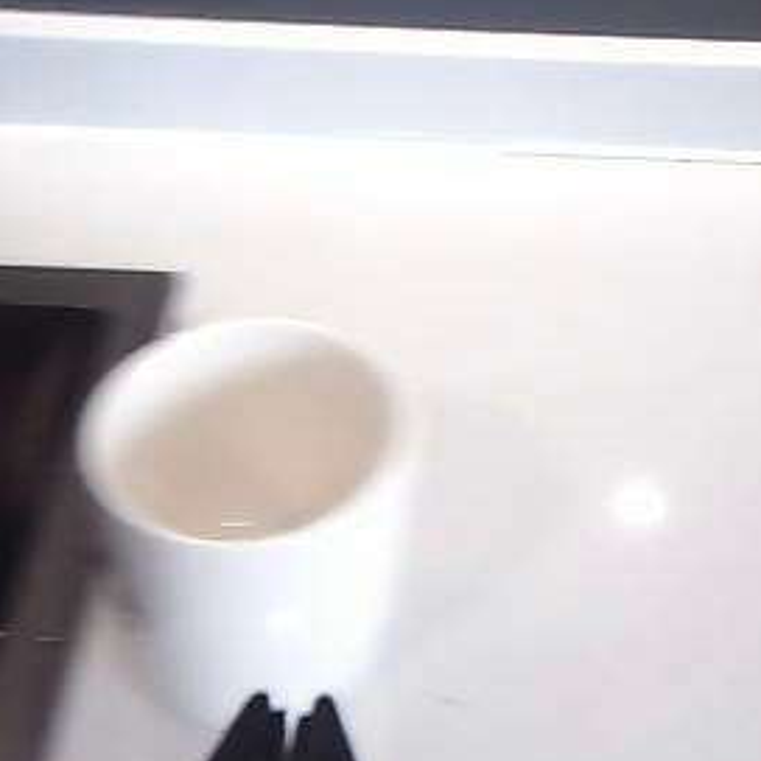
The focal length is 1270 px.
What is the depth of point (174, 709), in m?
0.37
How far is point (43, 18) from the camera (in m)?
0.58
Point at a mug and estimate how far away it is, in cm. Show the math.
Location: (247, 443)
Endpoints: (205, 327), (335, 693)
Span in pixels = sqrt((335 - 205)^2 + (693 - 327)^2) = 388 px
Actual span: about 11.4 cm
Distance from the camera = focal length * actual span / span in pixels = 1270 * 11.4 / 388 = 37.3 cm
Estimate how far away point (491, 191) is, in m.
0.58
